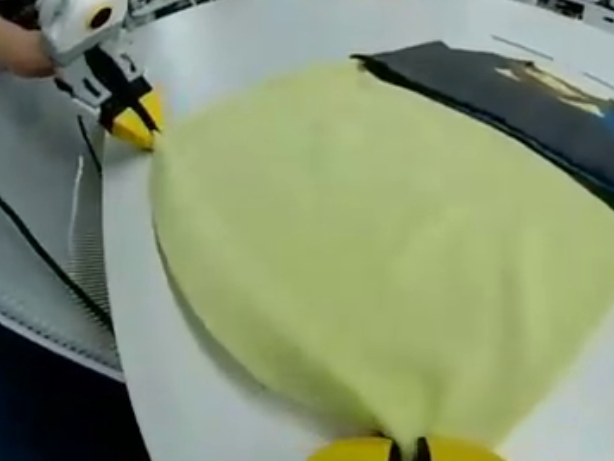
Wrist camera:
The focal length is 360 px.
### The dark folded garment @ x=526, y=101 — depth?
Around 270 mm.

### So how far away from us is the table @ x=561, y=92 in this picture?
The camera is 292 mm from the table @ x=561, y=92.

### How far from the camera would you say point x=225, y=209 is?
Approximately 214 mm.

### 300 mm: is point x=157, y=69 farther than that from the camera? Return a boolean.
true

